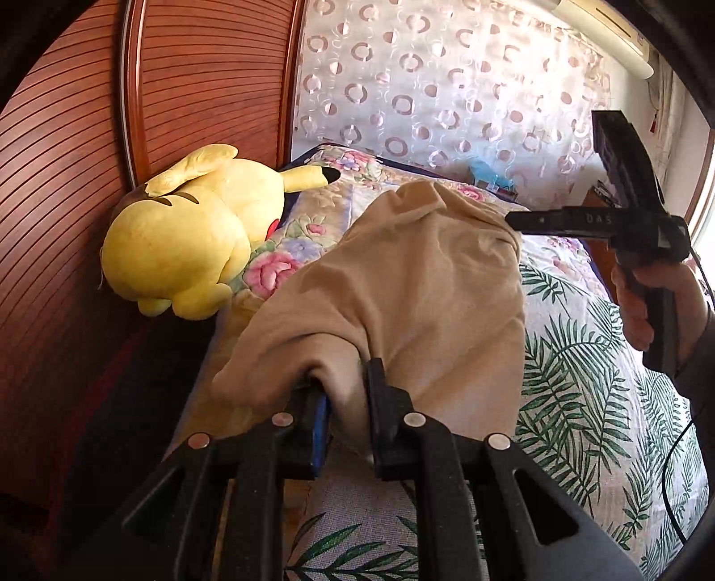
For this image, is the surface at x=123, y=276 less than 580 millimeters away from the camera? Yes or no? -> Yes
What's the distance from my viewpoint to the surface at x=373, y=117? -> About 1521 millimeters
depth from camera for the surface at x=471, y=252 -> About 174 millimeters
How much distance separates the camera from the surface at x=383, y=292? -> About 145 millimeters
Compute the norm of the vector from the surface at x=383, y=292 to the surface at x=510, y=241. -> About 121 millimeters
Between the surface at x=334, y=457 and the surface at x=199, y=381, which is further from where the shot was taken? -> The surface at x=199, y=381
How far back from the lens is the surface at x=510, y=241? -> About 185 millimeters
